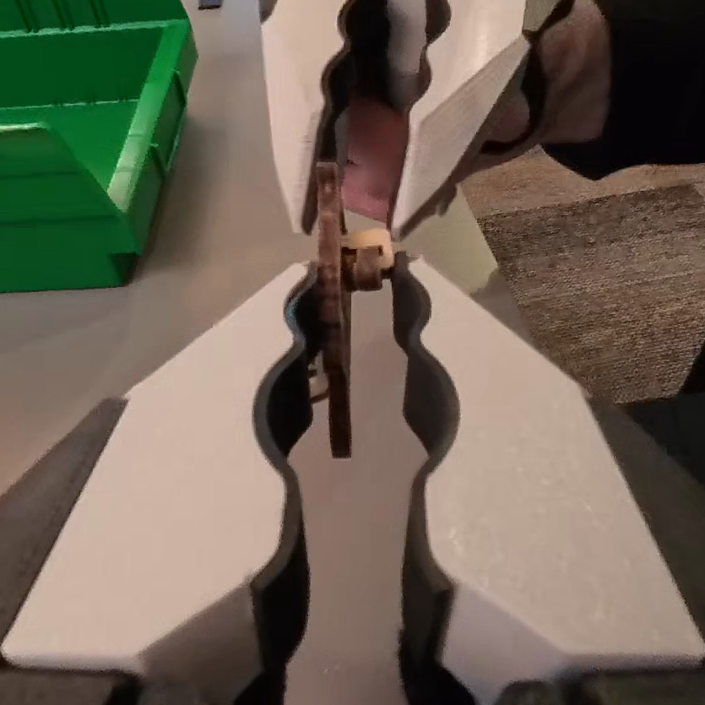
<question>distance camera point [582, 214]
Measure in centimeters. Reply in plain English.</question>
<answer>Close to 139 cm.</answer>
<question>distance camera point [351, 558]
Measure in centimeters. Reply in plain English.</question>
<answer>Close to 25 cm.</answer>
<question>distance camera point [688, 180]
Measure in centimeters. Reply in plain English.</question>
<answer>Close to 144 cm.</answer>
<question>distance camera point [498, 489]
Measure in centimeters. Reply in plain English.</question>
<answer>Close to 8 cm.</answer>
<question>distance camera point [664, 390]
Measure in centimeters. Reply in plain English.</question>
<answer>Close to 110 cm.</answer>
<question>distance camera point [114, 208]
Measure in centimeters. Reply in plain English.</question>
<answer>Close to 31 cm.</answer>
